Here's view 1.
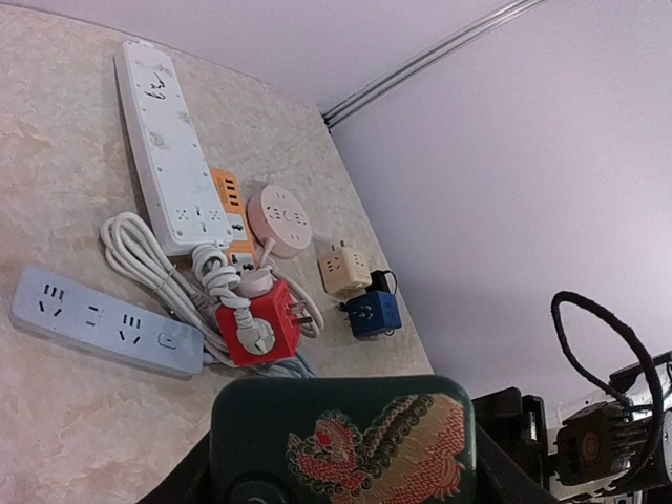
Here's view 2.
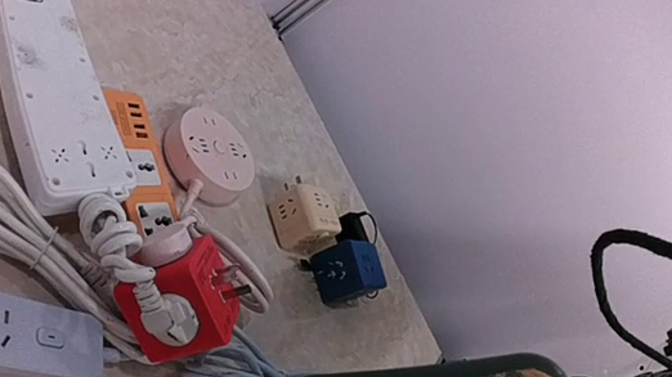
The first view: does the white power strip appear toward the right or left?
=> left
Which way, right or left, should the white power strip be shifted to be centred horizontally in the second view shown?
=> right
